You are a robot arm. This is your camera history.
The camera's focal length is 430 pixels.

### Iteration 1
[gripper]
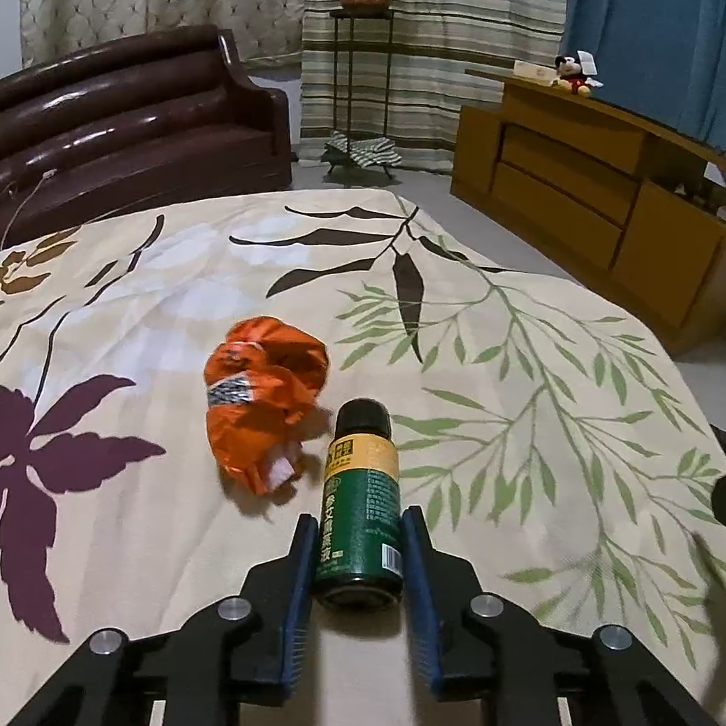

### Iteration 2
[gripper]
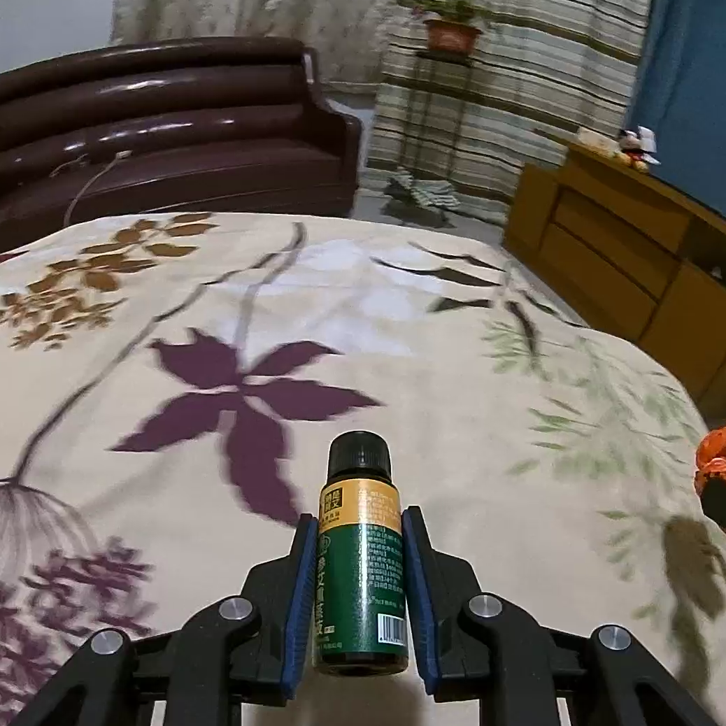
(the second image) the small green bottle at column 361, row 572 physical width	2.2 cm
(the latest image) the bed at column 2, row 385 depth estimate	19.0 cm
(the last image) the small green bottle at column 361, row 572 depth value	9.7 cm
